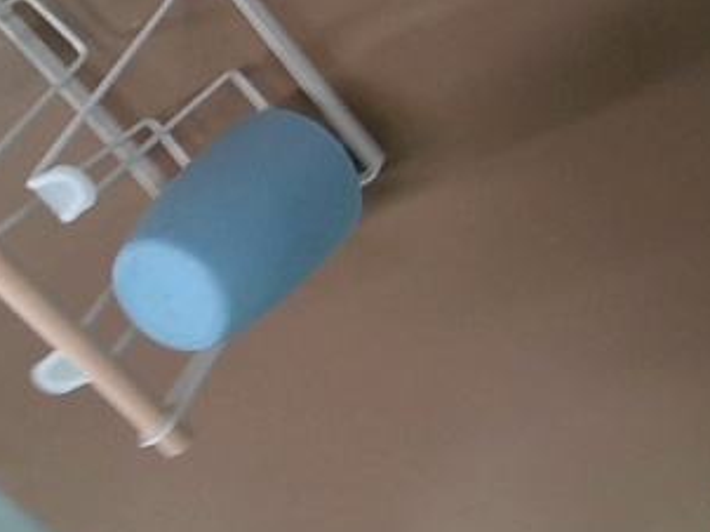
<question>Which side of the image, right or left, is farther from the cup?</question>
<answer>Right</answer>
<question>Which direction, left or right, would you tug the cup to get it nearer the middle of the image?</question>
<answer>Right</answer>
